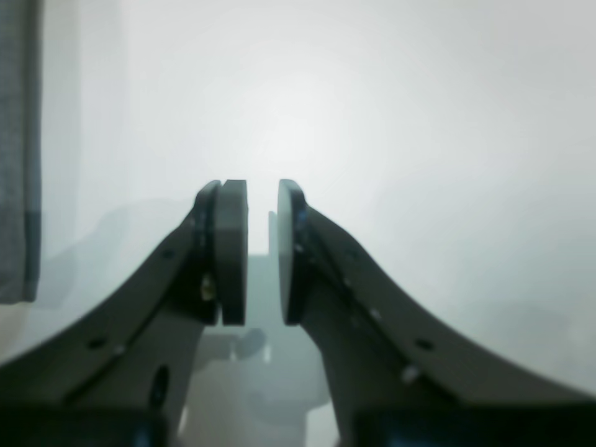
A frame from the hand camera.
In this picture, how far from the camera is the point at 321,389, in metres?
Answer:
0.178 metres.
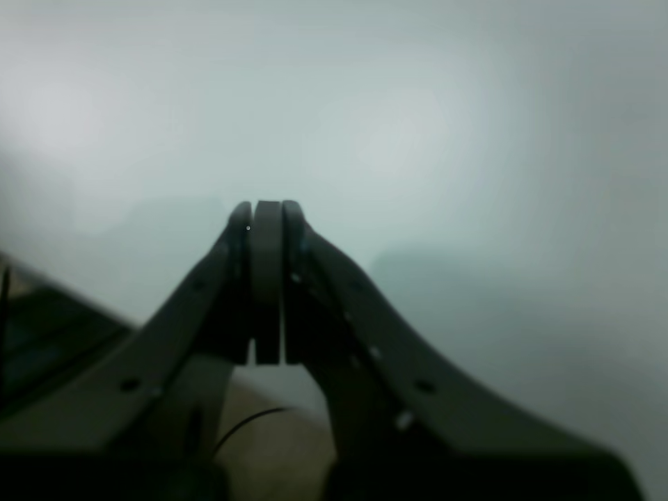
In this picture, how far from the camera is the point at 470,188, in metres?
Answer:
0.145 metres.
